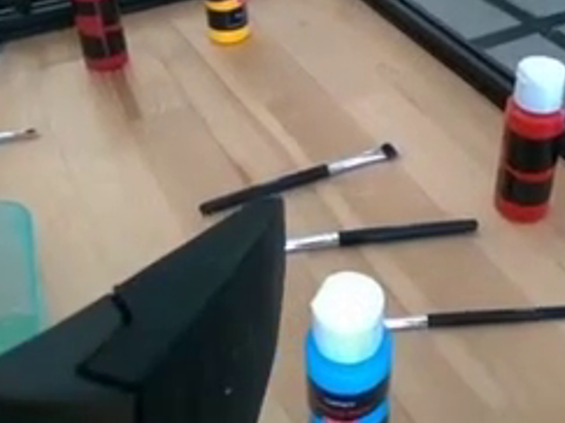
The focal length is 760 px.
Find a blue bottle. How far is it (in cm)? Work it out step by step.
Pixel: (347, 345)
Edge pixels: (308, 378), (389, 378)
Size in the image = 389 - 308 = 81 px
Actual size ≈ 3.1 cm
Distance = focal length × actual size / size in the image = 760 × 3.1 / 81 = 29.1 cm
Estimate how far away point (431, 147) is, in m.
0.515
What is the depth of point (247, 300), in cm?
8.5
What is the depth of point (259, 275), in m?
0.089
